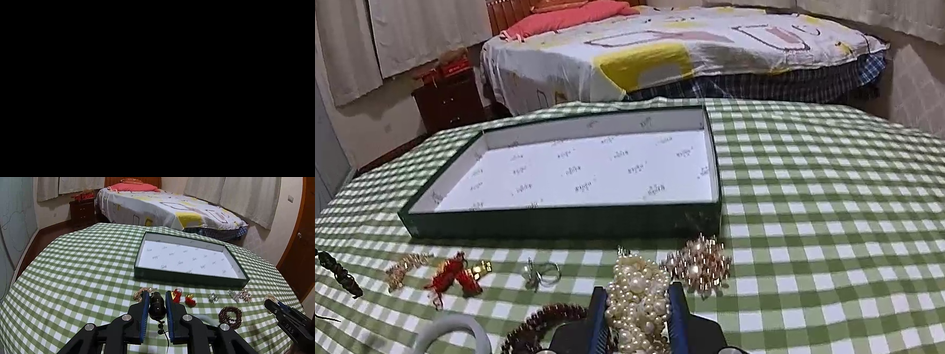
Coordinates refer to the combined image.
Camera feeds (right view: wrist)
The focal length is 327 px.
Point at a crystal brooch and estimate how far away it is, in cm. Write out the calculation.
Position in the image: (698, 264)
Opposite edges: (684, 245), (717, 293)
Apparent size = √((717 − 684)² + (293 − 245)²) = 58 px
True size ≈ 4.2 cm
Depth = focal length × true size / apparent size = 327 × 4.2 / 58 = 23.7 cm
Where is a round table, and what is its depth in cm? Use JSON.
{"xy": [859, 278], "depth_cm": 19.4}
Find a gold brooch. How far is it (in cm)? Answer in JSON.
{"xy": [403, 266], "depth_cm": 26.8}
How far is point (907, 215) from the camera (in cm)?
23.3
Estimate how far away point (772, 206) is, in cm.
27.3
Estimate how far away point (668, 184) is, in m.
0.318
